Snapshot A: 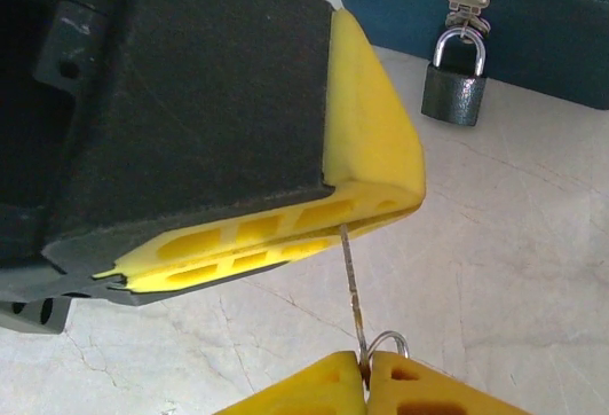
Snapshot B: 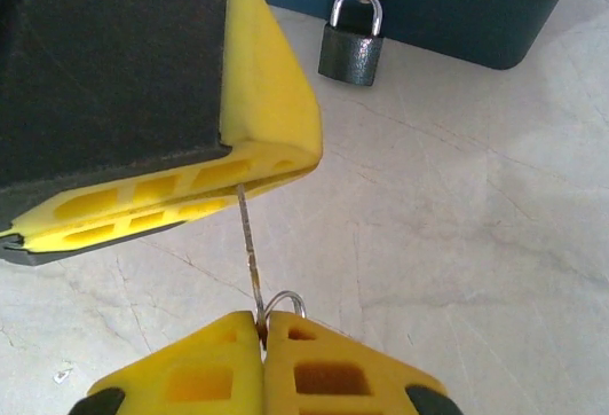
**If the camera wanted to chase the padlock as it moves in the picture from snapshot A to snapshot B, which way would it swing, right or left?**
Left.

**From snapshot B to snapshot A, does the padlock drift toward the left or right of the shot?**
Right.

